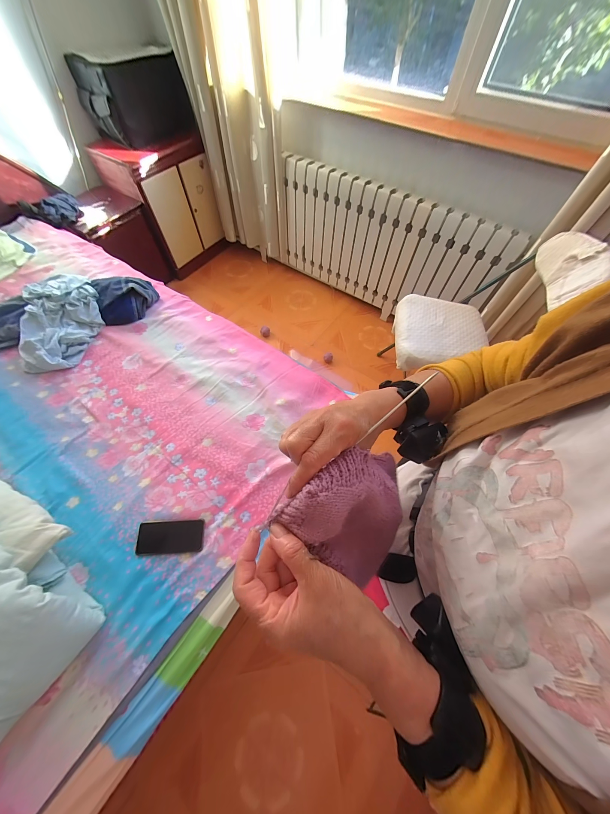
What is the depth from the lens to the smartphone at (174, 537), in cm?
67.2
